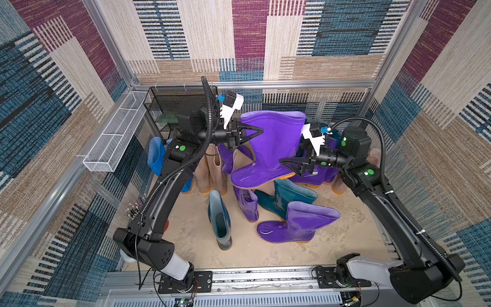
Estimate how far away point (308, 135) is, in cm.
52.1
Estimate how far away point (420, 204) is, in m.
0.754
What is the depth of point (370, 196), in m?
0.470
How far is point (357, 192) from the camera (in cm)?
50.4
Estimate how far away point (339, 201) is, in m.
0.965
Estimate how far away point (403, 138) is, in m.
0.826
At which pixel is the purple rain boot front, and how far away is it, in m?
(309, 215), 0.642 m
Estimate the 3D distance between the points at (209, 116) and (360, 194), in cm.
42.1
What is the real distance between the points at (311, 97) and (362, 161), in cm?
63.5
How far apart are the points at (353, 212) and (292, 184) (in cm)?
42.8
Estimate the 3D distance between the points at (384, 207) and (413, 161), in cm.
48.6
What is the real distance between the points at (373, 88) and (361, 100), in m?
0.102
